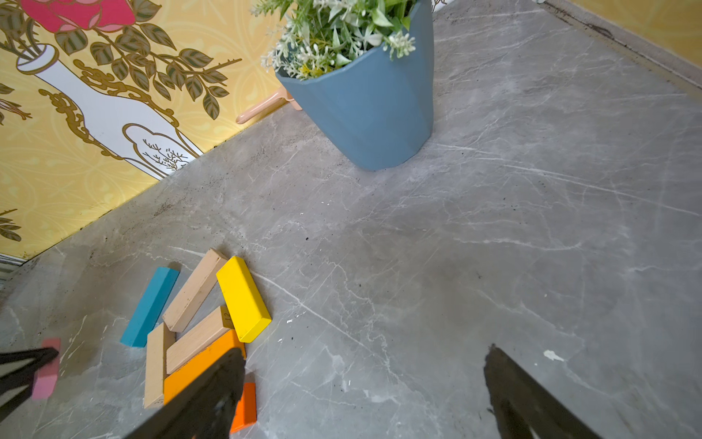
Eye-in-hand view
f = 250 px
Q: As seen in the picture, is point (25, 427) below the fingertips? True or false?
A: true
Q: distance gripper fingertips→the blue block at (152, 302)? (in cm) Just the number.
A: 34.6
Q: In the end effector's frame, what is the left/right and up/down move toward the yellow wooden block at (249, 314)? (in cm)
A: left: 11.0, down: 10.0
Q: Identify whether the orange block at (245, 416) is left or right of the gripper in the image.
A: left
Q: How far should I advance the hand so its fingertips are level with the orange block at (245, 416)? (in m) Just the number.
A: 0.052
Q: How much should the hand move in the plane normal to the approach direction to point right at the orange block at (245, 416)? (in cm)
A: left: 9.5, down: 13.9
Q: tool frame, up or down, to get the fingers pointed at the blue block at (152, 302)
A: down
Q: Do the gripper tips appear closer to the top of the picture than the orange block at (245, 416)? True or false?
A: true
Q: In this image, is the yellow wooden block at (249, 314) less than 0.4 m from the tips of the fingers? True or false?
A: true
